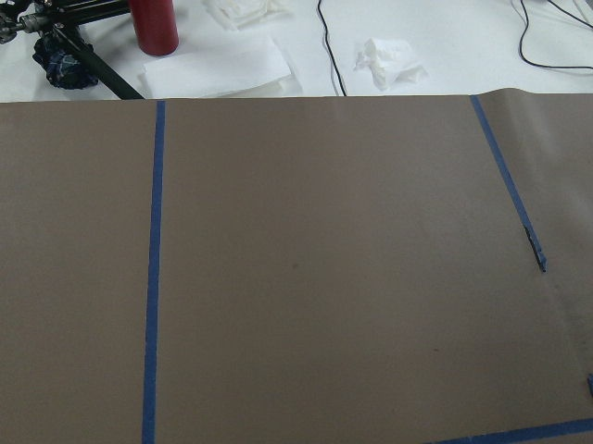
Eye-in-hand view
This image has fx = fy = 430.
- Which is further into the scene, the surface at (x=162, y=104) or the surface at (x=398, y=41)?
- the surface at (x=398, y=41)
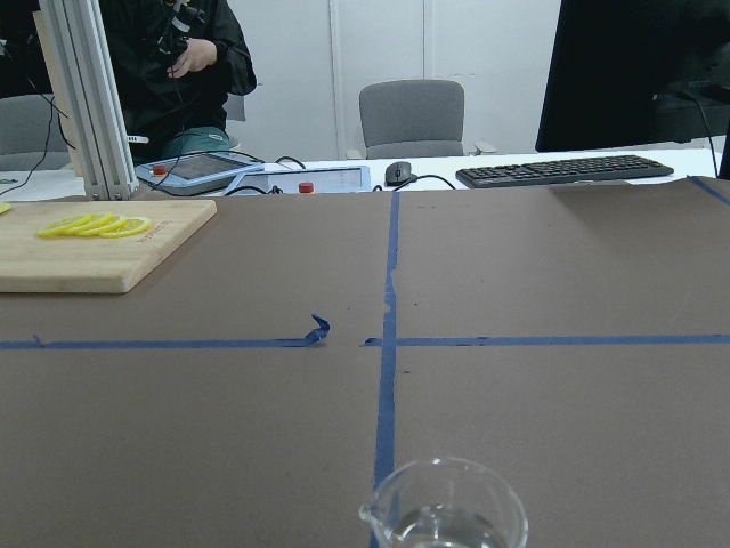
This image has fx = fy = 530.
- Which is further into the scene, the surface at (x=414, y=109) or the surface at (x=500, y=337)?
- the surface at (x=414, y=109)
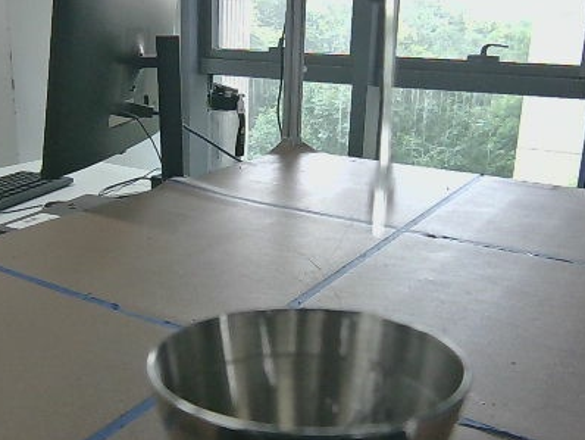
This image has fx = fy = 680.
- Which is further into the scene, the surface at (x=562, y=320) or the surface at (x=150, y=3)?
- the surface at (x=150, y=3)
